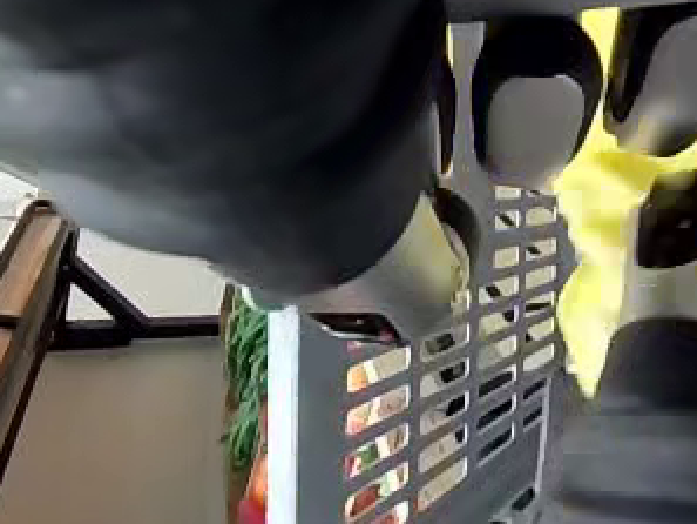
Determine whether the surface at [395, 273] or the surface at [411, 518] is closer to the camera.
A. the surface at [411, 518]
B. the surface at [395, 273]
B
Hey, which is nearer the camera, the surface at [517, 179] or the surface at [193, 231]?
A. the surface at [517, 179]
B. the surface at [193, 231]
B
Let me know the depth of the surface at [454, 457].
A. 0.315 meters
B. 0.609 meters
A
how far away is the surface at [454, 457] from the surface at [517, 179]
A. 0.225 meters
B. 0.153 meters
A
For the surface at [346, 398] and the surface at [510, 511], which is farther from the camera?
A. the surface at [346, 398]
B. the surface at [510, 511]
B
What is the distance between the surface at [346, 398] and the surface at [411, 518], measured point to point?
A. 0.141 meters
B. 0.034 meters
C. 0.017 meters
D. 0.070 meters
D
